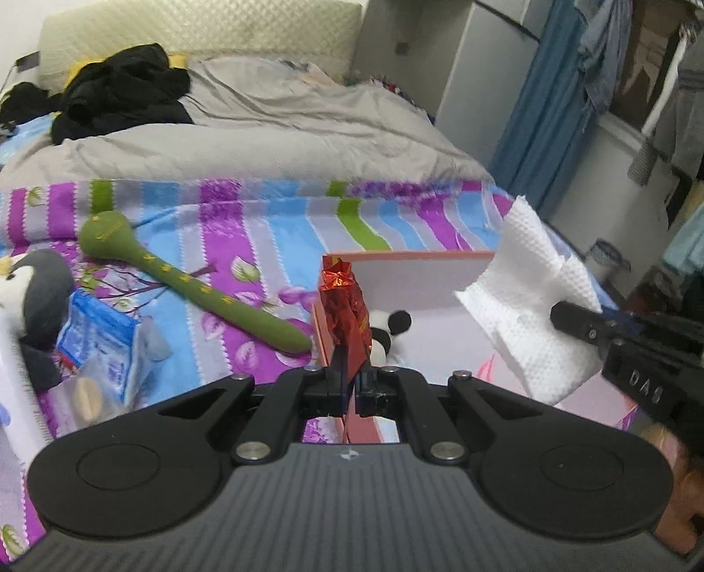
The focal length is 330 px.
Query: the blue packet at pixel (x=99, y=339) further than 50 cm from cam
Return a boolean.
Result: false
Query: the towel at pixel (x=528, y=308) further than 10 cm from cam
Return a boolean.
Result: true
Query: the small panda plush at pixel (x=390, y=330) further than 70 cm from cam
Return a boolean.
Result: false
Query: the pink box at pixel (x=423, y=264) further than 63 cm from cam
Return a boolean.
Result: false
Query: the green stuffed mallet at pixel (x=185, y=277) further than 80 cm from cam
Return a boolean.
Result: false
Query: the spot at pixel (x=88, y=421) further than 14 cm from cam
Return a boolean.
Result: true
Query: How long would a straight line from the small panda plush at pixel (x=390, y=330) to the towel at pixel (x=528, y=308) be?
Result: 21.8 cm
